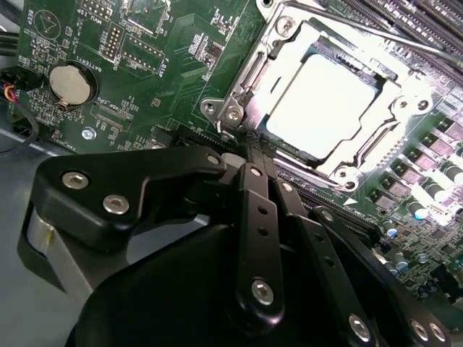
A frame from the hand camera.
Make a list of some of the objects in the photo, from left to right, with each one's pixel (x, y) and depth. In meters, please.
1. black cable connector: [23, 79], 0.135 m
2. green motherboard: [153, 63], 0.140 m
3. cylindrical capacitor: [389, 228], 0.176 m
4. cylindrical capacitor: [389, 266], 0.194 m
5. cylindrical capacitor: [400, 263], 0.189 m
6. cylindrical capacitor: [418, 211], 0.167 m
7. cylindrical capacitor: [422, 258], 0.194 m
8. cylindrical capacitor: [422, 291], 0.210 m
9. cylindrical capacitor: [431, 285], 0.204 m
10. cylindrical capacitor: [439, 194], 0.161 m
11. cylindrical capacitor: [453, 173], 0.156 m

